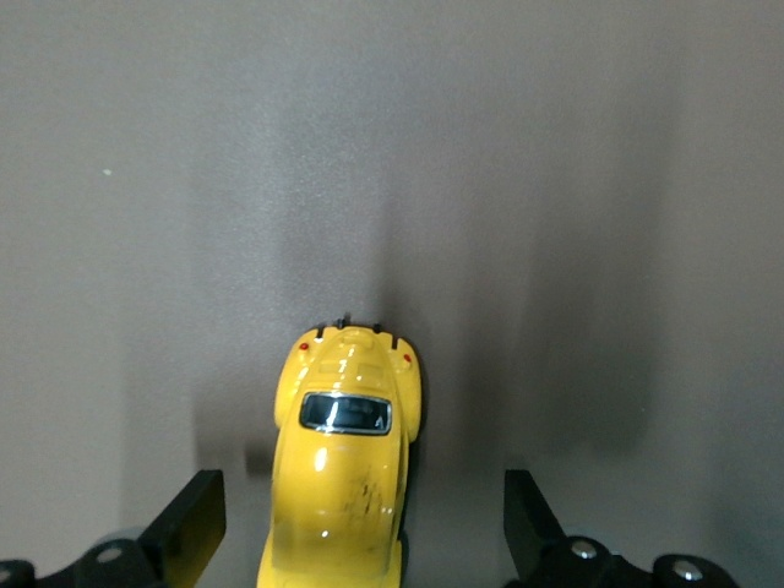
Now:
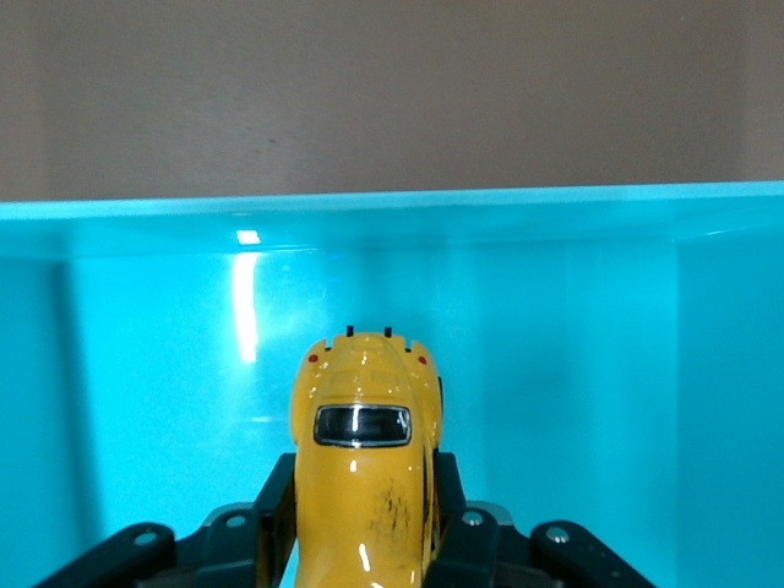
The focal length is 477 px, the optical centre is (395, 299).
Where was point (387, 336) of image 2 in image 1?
moved
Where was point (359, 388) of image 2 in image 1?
moved
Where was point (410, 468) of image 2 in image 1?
moved
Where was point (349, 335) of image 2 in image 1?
moved
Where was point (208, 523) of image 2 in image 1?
on the gripper
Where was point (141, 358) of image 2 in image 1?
out of view
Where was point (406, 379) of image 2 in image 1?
moved
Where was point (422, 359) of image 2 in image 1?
moved
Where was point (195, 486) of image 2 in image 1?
out of view
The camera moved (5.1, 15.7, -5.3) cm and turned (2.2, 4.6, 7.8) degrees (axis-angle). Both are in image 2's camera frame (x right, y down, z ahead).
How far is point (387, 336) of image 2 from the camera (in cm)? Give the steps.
Same point in image 1: it moved, so can't triangulate
Depth ≈ 15.5 cm
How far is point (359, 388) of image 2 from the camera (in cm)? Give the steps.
Same point in image 1: it moved, so can't triangulate
Depth ≈ 13.6 cm
